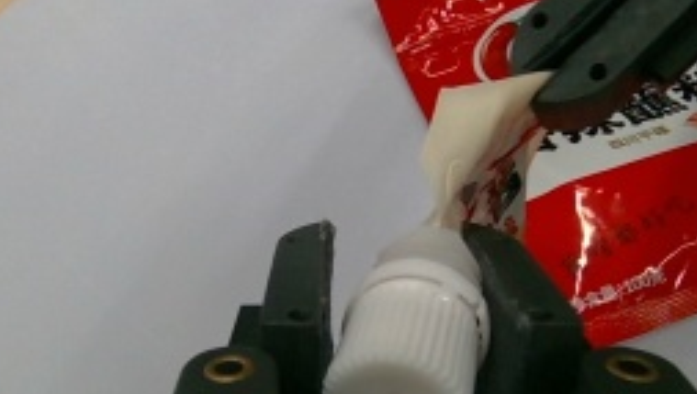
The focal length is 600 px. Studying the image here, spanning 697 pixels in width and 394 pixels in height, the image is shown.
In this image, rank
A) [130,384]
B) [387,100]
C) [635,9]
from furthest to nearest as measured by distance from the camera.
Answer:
1. [387,100]
2. [130,384]
3. [635,9]

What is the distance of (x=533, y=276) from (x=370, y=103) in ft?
0.74

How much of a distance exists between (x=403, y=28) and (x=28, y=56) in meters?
0.23

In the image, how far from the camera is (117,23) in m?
0.37

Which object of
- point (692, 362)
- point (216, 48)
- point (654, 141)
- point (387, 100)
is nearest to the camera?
point (692, 362)

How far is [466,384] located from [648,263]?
0.17 m

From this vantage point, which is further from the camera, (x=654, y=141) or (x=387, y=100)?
(x=387, y=100)

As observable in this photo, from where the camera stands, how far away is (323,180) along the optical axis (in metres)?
0.28

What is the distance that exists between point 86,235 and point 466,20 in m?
0.22

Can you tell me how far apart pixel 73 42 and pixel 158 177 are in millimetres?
131

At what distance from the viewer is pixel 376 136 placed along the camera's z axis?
0.960 ft

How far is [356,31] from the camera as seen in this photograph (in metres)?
0.34

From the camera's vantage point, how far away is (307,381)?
7.8cm

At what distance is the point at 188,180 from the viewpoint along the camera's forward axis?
0.959ft

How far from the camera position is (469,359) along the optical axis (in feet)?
0.26

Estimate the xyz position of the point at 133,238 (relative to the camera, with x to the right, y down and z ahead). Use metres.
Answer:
(-0.101, 0.019, 0.277)

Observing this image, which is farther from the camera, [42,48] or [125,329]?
[42,48]

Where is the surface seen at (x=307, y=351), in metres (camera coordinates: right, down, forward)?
(-0.005, 0.020, 0.078)

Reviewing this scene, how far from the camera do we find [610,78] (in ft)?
0.38

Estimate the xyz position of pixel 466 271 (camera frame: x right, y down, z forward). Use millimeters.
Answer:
(18, 11, 92)

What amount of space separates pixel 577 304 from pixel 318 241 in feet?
0.48

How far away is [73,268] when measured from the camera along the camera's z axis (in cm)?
27.2
